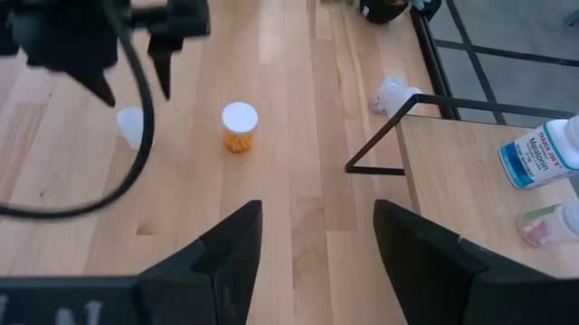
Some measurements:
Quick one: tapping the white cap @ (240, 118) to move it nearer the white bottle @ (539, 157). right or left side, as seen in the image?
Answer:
left
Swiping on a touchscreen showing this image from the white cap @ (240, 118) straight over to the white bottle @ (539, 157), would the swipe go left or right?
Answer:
right
